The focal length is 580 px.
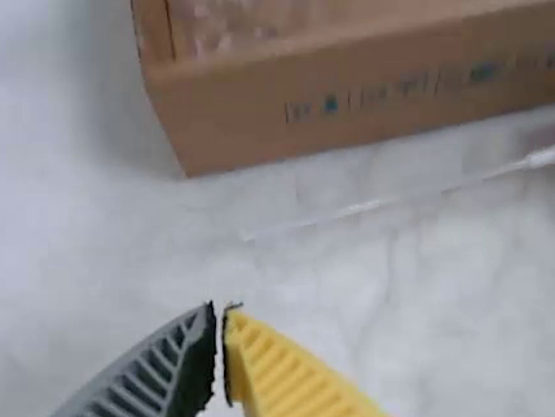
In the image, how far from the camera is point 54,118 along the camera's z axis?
10.61 inches

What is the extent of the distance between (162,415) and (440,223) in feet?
0.57

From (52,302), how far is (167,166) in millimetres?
75

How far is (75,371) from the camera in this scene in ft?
0.74

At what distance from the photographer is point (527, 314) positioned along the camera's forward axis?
22.9 cm

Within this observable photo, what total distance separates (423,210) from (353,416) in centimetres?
16.0

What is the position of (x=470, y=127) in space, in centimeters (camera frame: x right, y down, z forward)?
(8.4, -3.5, 25.9)

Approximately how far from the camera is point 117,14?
293mm

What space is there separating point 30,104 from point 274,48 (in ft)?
0.47

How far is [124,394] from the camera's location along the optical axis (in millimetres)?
101

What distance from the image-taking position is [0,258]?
245mm

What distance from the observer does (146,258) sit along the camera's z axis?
0.794 ft

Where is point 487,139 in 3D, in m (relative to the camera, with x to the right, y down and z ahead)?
(0.090, -0.030, 0.256)

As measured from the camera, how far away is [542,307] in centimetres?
22.9

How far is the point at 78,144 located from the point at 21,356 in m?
0.10

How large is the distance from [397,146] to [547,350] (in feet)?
0.33

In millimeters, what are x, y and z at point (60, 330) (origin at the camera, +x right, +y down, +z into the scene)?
(-88, 50, 233)

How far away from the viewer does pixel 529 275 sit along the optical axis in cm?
23.4
